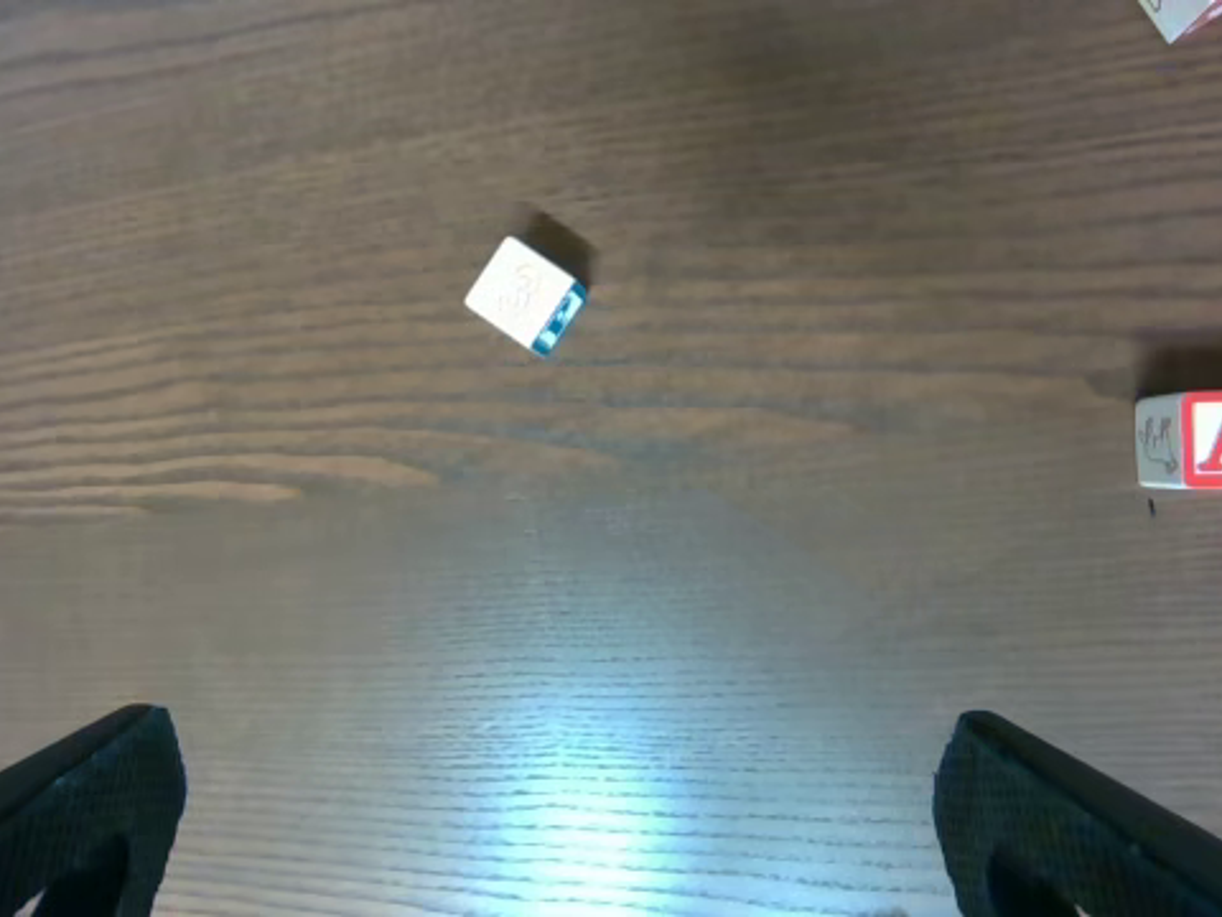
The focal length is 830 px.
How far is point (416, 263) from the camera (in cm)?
33.8
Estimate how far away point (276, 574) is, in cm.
35.1
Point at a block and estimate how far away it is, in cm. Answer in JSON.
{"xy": [525, 294], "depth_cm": 29.6}
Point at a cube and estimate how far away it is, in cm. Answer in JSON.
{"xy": [1215, 444], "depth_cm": 24.9}
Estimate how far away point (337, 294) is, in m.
0.345
